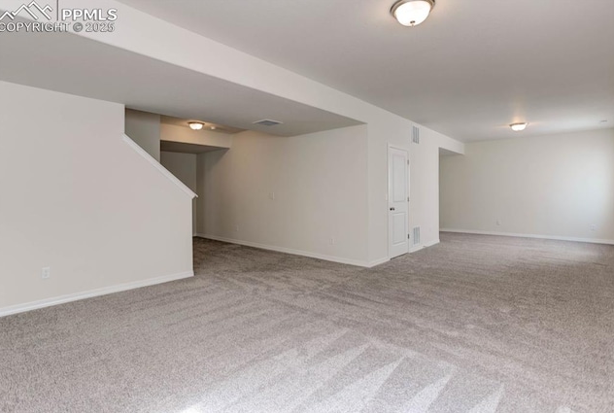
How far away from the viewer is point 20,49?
2469 millimetres

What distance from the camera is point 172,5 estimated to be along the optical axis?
8.02ft

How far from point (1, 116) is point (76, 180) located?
84cm

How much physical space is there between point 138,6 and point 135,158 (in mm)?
2021

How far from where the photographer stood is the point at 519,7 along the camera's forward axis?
245cm

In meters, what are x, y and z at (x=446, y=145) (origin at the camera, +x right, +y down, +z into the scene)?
(3.42, -1.50, 7.95)

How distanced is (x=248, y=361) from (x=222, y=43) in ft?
9.12

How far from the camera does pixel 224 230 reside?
775cm

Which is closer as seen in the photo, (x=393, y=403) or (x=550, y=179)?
(x=393, y=403)

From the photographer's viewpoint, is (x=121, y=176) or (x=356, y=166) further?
(x=356, y=166)

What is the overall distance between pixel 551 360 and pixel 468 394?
32.9 inches

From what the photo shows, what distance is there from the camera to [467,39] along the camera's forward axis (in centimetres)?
293

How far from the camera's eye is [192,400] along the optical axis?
1834 mm

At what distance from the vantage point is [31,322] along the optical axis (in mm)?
2953

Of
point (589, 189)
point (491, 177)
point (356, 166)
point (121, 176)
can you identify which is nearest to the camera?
point (121, 176)

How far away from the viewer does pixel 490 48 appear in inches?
122

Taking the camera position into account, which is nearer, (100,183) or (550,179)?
(100,183)

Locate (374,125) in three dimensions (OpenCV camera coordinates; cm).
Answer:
(109, -131, 524)

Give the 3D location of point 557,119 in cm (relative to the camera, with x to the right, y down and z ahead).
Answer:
(471, -165, 611)

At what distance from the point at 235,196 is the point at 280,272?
3168 mm

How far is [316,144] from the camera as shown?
581cm

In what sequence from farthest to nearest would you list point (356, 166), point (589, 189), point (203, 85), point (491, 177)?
point (491, 177) > point (589, 189) > point (356, 166) > point (203, 85)

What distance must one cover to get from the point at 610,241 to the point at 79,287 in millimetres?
9866
